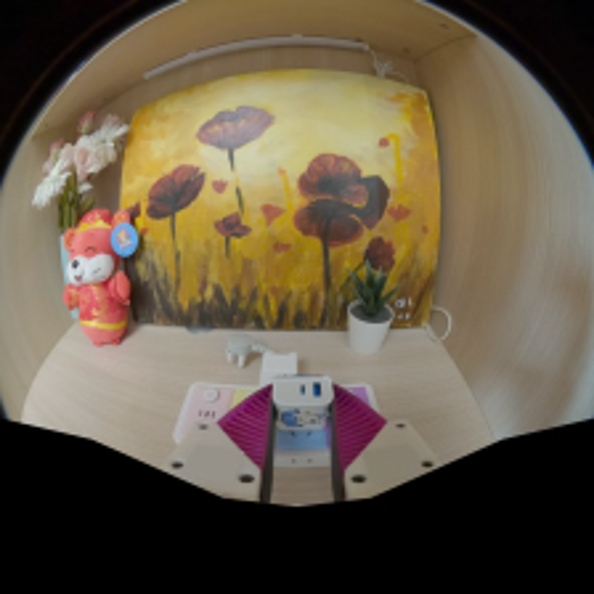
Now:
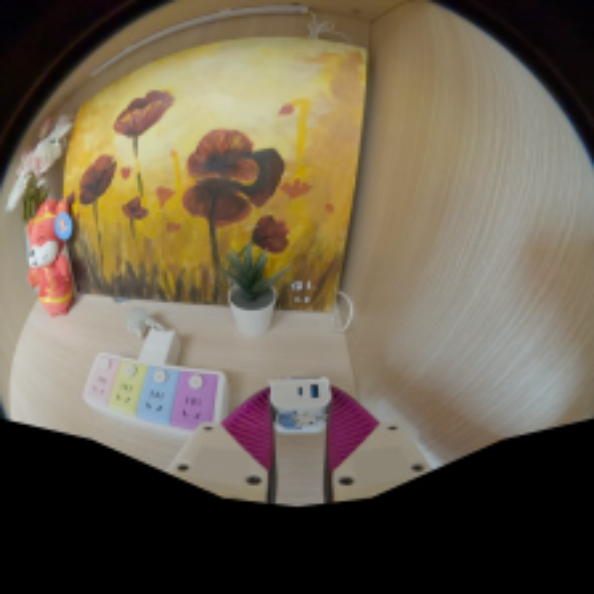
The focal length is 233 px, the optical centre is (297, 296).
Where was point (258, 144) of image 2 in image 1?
[365, 171]
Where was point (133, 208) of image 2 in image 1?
[231, 225]
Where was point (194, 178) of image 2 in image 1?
[307, 198]
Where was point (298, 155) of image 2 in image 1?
[398, 182]
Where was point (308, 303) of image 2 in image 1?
[408, 319]
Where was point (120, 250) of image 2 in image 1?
[207, 272]
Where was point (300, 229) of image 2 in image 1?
[404, 249]
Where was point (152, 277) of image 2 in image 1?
[249, 302]
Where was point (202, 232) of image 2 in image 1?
[315, 252]
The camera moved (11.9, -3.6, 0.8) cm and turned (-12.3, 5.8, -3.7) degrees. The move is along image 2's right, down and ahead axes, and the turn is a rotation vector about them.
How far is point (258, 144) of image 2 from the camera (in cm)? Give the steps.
In image 1: (365, 171)
Lens distortion: too large to triangulate
Depth by eye: about 21.9 cm
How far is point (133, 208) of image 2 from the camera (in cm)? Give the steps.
In image 1: (231, 225)
Lens distortion: too large to triangulate
Depth by eye: about 24.2 cm
